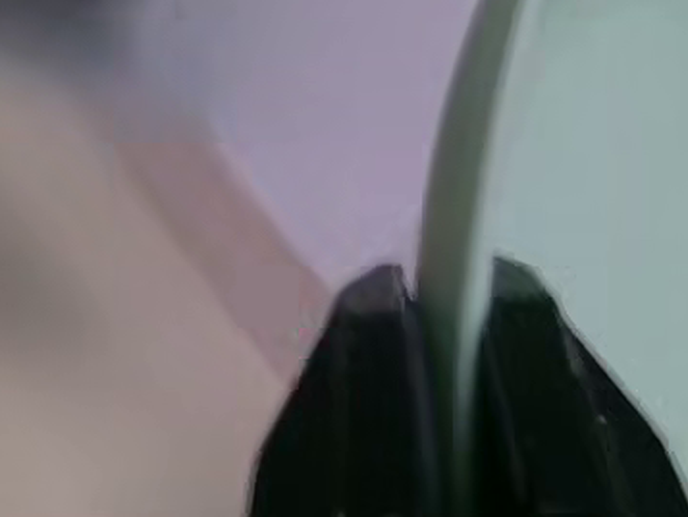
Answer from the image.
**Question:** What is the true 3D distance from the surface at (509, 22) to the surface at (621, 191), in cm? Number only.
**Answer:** 7.0

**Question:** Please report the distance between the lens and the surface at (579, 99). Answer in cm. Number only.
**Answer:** 12.6

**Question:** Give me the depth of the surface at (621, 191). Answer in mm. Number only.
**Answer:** 138

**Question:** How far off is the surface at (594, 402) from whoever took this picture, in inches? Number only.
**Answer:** 2.6

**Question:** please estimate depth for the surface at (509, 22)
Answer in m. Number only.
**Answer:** 0.079

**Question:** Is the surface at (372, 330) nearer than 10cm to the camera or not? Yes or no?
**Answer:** Yes.

